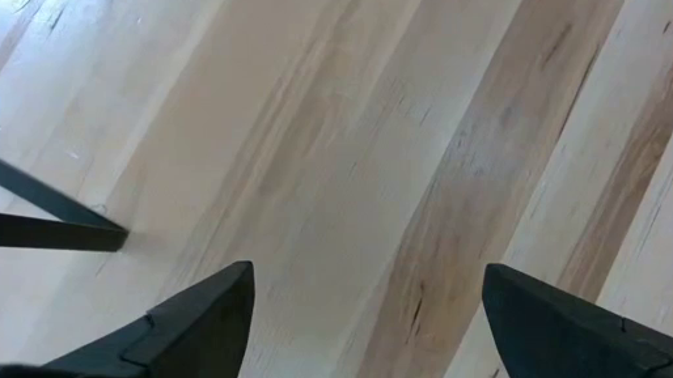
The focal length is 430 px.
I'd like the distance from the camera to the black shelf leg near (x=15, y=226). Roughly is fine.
around 15 cm

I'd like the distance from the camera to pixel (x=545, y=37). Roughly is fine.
around 21 cm

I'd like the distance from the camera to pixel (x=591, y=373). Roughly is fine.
around 7 cm

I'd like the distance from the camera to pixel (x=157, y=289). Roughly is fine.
around 20 cm

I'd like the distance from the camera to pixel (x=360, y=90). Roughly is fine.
around 21 cm

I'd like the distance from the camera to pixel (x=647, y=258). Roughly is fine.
around 19 cm

